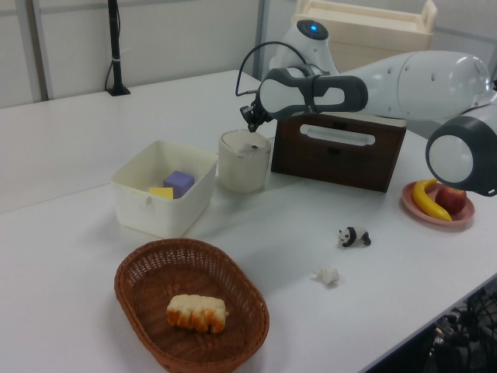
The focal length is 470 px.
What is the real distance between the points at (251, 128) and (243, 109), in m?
0.093
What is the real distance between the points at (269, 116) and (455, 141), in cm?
61.0
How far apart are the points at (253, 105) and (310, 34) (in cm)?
25.6
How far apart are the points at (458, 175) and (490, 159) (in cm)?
4.4
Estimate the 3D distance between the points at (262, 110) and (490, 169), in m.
0.626
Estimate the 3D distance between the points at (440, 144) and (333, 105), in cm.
22.5
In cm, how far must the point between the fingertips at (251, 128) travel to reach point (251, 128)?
1.7
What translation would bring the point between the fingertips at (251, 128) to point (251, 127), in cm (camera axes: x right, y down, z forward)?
-0.2, 0.0, -2.0
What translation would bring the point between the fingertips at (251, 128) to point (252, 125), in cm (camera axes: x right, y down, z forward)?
0.2, -0.4, -2.9
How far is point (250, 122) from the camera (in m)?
1.189
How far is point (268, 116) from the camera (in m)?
1.186
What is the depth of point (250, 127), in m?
1.228
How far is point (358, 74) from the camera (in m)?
0.788
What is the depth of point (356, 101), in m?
0.788
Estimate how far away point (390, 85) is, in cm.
75.7
